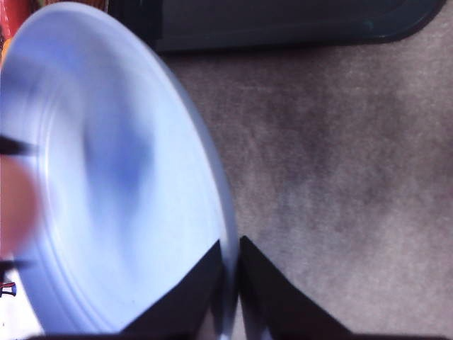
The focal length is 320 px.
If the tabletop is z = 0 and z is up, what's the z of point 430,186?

0.0 cm.

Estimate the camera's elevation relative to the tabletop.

17.5 cm.

